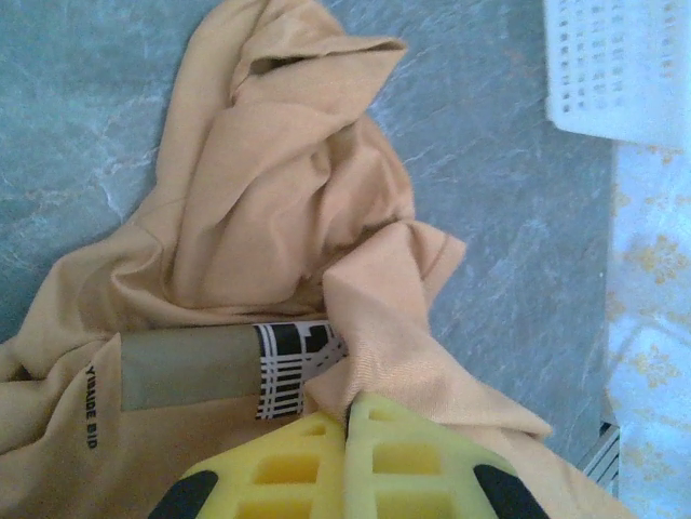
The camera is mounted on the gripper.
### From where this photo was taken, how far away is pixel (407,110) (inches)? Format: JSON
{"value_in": 10.0}

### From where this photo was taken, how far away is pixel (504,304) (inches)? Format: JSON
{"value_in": 13.8}

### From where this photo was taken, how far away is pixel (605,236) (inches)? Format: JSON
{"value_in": 18.7}

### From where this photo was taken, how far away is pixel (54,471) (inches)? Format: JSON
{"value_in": 5.1}

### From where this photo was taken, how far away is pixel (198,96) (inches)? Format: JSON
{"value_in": 6.5}

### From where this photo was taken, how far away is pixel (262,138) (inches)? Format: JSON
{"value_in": 6.4}

